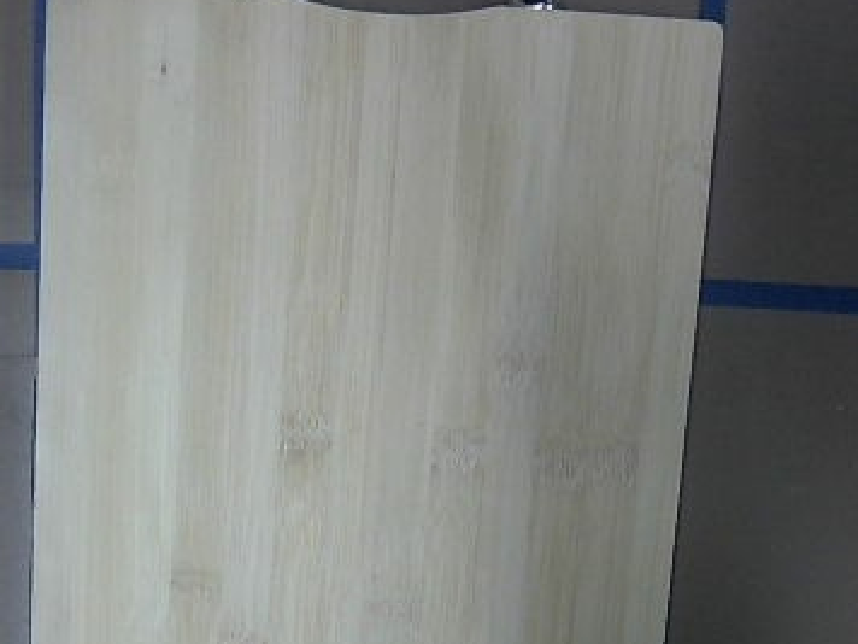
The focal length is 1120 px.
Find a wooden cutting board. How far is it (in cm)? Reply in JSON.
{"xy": [372, 261], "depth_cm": 41.1}
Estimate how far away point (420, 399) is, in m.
0.417
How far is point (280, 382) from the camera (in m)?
0.417
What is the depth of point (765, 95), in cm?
40.9
